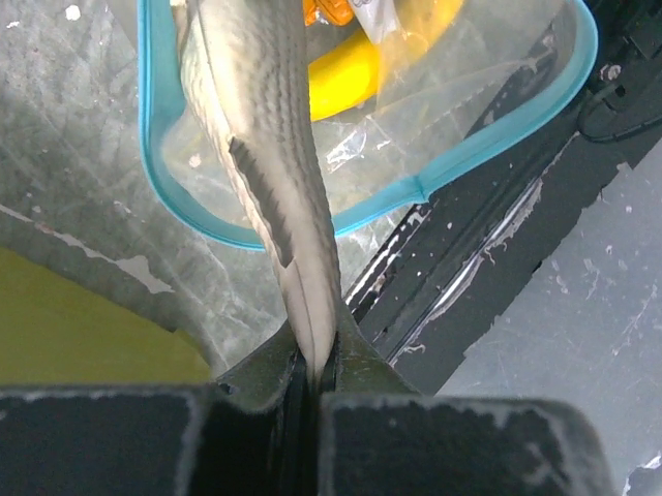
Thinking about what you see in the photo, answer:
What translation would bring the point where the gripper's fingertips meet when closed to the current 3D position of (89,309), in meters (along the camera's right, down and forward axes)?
(-0.139, 0.017, 0.113)

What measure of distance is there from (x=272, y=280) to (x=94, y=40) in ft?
0.571

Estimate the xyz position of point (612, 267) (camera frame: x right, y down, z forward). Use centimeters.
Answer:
(22.8, 1.5, 35.1)

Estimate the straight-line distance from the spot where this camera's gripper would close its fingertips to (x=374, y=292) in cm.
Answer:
18.1

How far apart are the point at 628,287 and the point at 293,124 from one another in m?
0.375

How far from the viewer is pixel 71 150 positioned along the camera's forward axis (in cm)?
26.0

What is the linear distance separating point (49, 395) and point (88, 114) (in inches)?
10.37

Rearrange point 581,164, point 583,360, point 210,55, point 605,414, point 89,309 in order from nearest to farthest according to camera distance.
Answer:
1. point 210,55
2. point 89,309
3. point 581,164
4. point 583,360
5. point 605,414

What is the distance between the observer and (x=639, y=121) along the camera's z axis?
1.005ft

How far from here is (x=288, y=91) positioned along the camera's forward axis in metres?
0.096

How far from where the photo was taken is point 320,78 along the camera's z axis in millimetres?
243

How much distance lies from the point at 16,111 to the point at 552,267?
0.368 metres

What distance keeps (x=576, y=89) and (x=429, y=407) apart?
1.000ft

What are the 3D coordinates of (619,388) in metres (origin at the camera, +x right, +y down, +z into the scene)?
(0.271, 0.132, 0.406)

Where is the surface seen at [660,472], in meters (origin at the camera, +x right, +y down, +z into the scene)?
(0.360, 0.246, 0.470)

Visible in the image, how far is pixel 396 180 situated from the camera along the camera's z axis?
28.9 centimetres

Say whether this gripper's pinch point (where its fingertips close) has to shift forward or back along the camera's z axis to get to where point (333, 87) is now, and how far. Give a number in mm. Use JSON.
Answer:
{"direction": "forward", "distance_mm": 95}

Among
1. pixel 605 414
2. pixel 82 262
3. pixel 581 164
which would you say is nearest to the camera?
pixel 82 262

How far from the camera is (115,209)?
27.6cm

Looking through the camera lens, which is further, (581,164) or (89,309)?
(581,164)

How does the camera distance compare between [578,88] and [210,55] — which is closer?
[210,55]

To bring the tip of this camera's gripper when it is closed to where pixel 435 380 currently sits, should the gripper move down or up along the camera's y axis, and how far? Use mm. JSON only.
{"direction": "down", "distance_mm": 90}

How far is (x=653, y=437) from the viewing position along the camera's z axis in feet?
1.456

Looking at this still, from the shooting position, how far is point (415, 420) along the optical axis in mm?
32

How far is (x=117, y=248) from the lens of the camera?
11.22 inches

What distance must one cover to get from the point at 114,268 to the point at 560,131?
31.1cm

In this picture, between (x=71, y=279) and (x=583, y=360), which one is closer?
(x=71, y=279)
